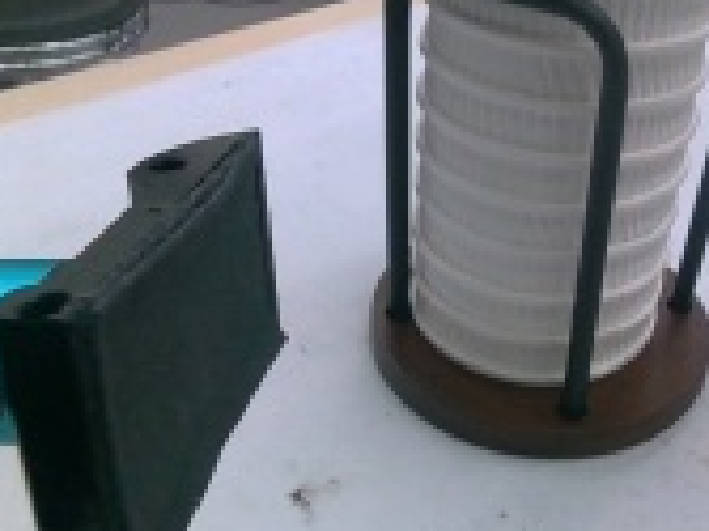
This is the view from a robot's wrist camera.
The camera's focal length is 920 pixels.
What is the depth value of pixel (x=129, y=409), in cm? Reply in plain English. Roughly 7.9 centimetres.
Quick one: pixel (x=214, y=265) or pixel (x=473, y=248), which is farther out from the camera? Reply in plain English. I think pixel (x=473, y=248).
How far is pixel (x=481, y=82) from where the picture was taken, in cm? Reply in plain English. It's about 22.1 centimetres away.
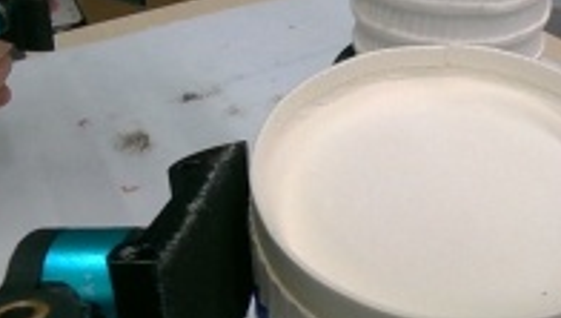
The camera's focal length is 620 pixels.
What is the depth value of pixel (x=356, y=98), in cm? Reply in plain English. Roughly 10.8 centimetres.
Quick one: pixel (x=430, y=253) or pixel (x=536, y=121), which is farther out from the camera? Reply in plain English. I think pixel (x=536, y=121).
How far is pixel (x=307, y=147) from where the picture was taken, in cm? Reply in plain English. It's about 9.9 centimetres away.
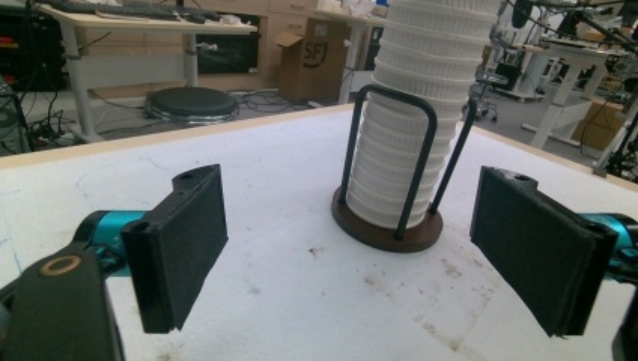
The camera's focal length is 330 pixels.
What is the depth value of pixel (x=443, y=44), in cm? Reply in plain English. Roughly 21.6 centimetres.
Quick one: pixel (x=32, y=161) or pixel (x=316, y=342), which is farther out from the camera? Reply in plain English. I think pixel (x=32, y=161).
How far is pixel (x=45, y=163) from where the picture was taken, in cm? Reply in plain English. It's about 31.8 centimetres away.
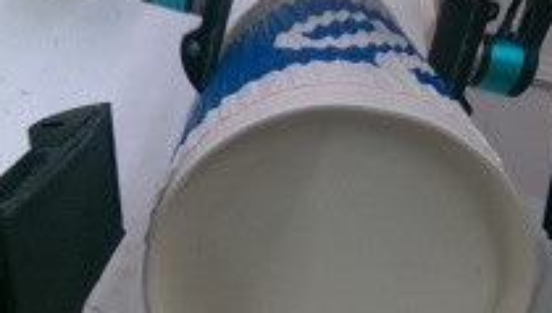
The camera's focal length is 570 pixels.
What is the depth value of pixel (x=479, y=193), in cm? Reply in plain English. Roughly 8.0 centimetres.
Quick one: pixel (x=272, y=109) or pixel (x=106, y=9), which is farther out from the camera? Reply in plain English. I think pixel (x=106, y=9).
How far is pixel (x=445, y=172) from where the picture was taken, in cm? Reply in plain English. It's about 7.9 centimetres away.
